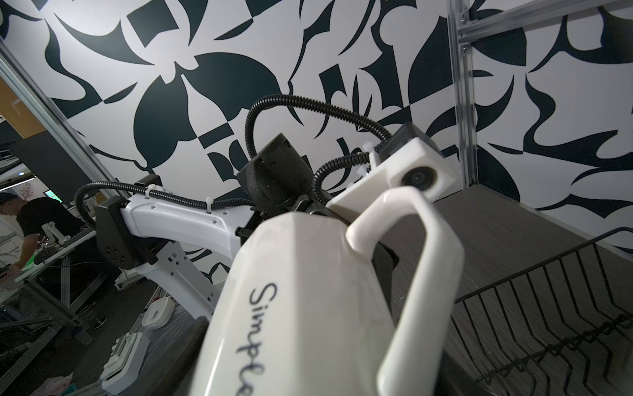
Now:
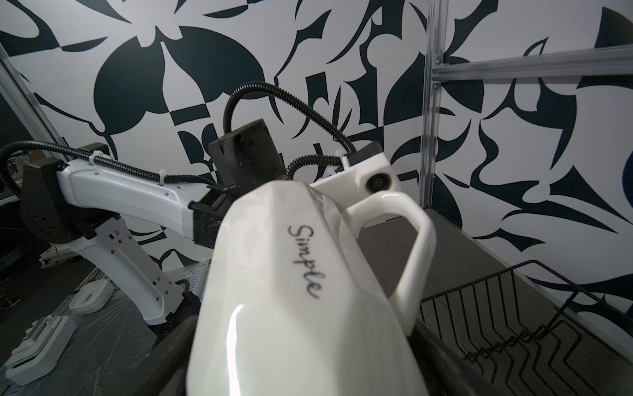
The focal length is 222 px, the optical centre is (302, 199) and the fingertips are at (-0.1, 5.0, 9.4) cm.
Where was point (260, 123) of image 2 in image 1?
[279, 138]
